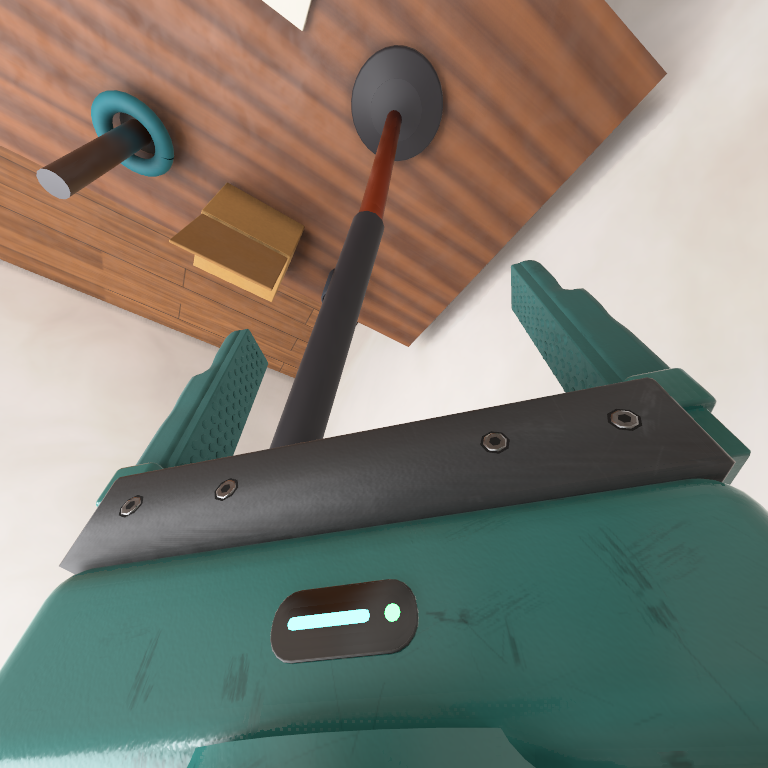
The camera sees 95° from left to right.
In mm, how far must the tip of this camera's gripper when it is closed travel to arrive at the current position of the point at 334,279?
117

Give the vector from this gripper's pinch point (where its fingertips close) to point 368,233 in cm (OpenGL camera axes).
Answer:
(-1.0, 9.0, -12.4)

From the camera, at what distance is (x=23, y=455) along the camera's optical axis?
4.729 ft

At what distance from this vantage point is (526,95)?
498mm

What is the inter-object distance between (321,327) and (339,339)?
0.048 feet

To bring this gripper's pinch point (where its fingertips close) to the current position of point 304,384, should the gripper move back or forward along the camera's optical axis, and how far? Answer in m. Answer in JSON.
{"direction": "forward", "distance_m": 0.058}

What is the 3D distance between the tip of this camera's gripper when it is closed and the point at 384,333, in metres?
0.736

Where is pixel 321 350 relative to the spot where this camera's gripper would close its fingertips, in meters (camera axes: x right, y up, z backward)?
(-0.037, -0.007, -0.069)

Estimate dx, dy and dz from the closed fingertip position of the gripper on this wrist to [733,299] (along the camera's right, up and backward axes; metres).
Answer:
(0.344, 0.054, -0.191)

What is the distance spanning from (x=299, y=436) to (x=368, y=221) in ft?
0.605

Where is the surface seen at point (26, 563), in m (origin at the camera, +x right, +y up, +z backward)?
(-1.324, -0.665, -1.292)

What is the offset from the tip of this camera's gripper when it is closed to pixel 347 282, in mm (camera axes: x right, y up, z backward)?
(-24, 44, -98)

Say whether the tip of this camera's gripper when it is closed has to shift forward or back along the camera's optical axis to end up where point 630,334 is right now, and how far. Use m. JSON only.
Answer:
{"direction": "back", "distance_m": 0.060}

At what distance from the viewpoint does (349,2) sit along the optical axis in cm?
44.3

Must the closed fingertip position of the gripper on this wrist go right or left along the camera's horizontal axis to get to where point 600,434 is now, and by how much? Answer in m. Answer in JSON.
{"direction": "right", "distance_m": 0.037}

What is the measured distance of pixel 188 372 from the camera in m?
1.976

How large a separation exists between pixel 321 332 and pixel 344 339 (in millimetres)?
16

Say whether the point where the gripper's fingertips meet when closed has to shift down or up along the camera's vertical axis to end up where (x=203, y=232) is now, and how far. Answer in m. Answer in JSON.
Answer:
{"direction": "up", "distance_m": 0.199}

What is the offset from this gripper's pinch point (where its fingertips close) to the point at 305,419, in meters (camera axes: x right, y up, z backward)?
(-0.042, -0.048, -0.048)

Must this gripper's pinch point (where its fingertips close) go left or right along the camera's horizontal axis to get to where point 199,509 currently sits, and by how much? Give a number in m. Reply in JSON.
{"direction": "left", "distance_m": 0.032}
